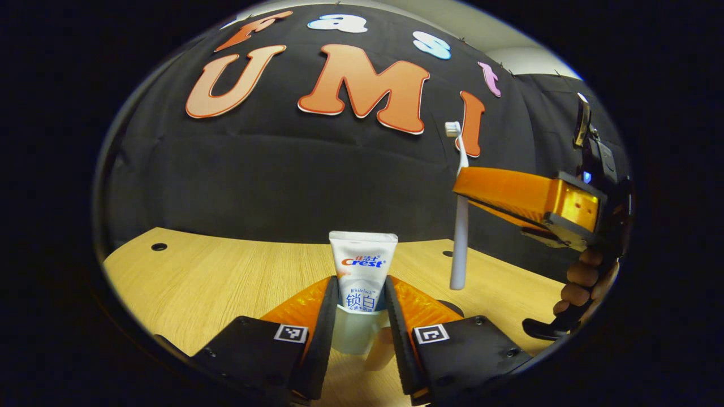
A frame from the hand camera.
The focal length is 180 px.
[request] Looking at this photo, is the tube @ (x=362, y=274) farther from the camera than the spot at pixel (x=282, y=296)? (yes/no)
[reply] no
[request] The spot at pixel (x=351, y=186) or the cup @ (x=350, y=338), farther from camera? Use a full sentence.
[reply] In this photo, of the spot at pixel (x=351, y=186) and the cup @ (x=350, y=338), the more distant one is the spot at pixel (x=351, y=186).
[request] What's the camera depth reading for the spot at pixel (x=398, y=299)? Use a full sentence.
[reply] Looking through the camera, the spot at pixel (x=398, y=299) is about 10.7 cm away.
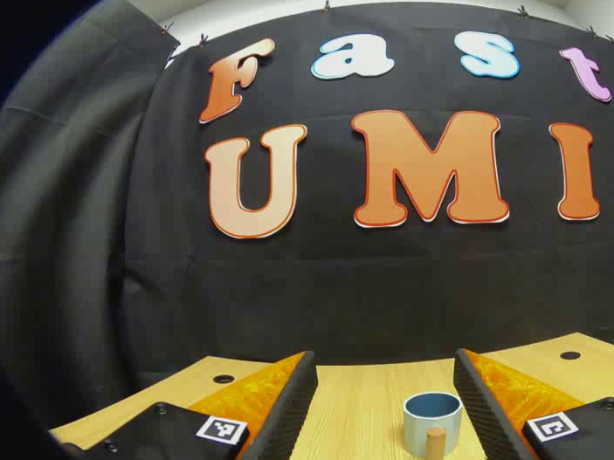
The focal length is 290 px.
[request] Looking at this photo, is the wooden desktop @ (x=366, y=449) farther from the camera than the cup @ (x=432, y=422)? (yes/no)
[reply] yes
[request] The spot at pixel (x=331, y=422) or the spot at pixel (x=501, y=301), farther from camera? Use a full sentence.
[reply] In this photo, of the spot at pixel (x=331, y=422) and the spot at pixel (x=501, y=301), the more distant one is the spot at pixel (x=501, y=301).
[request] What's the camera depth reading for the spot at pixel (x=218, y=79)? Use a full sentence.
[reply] Looking through the camera, the spot at pixel (x=218, y=79) is about 86.3 cm away.
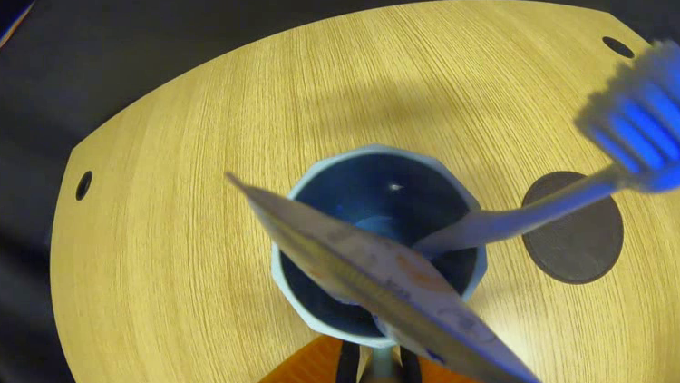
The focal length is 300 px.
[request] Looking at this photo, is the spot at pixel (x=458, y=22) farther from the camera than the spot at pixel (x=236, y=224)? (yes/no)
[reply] yes
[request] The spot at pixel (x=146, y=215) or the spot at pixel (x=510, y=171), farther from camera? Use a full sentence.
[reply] In this photo, of the spot at pixel (x=146, y=215) and the spot at pixel (x=510, y=171), the more distant one is the spot at pixel (x=146, y=215).
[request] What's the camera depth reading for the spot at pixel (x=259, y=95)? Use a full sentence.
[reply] Looking through the camera, the spot at pixel (x=259, y=95) is about 25.9 cm away.
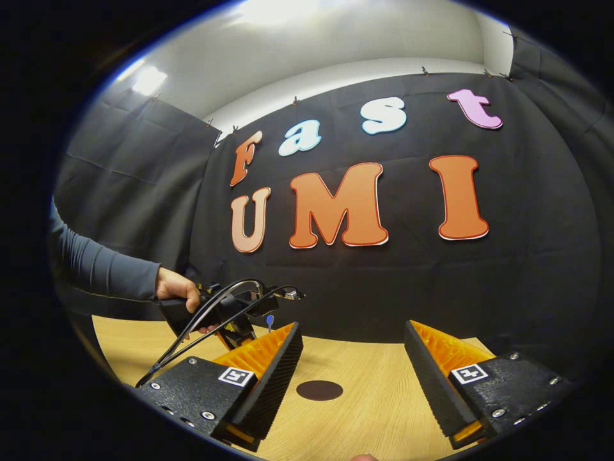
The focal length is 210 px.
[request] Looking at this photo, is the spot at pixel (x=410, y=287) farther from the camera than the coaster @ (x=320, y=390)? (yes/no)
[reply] yes
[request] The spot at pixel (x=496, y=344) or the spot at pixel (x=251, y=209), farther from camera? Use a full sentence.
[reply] In this photo, of the spot at pixel (x=496, y=344) and the spot at pixel (x=251, y=209), the more distant one is the spot at pixel (x=251, y=209).
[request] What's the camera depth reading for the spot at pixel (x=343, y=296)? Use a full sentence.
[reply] Looking through the camera, the spot at pixel (x=343, y=296) is about 64.3 cm away.
